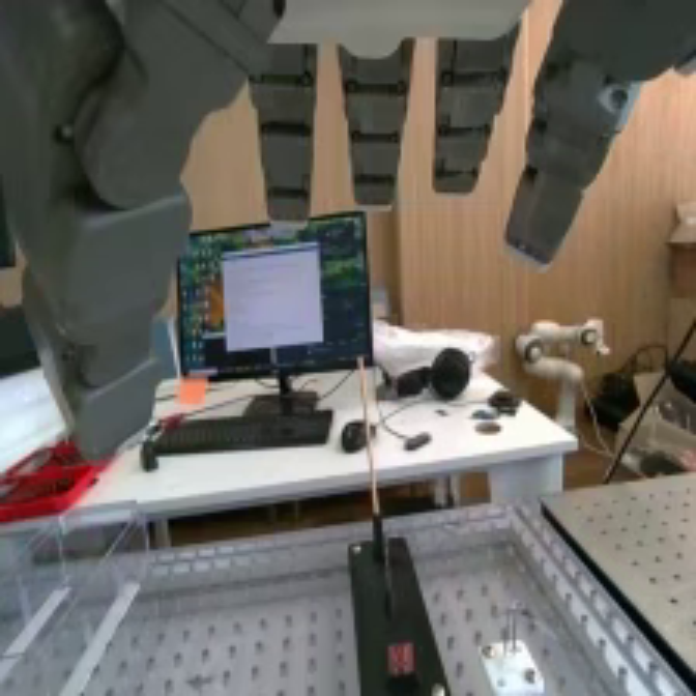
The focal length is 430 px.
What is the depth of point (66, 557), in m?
0.492
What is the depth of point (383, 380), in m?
1.355
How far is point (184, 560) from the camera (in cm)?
51.8
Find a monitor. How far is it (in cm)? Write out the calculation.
Location: (256, 299)
Edges: (181, 307), (367, 297)
Apparent size = √((367 − 181)² + (307 − 297)²) = 186 px
Actual size ≈ 52.9 cm
Distance = focal length × actual size ÷ apparent size = 430 × 52.9 ÷ 186 = 122.3 cm
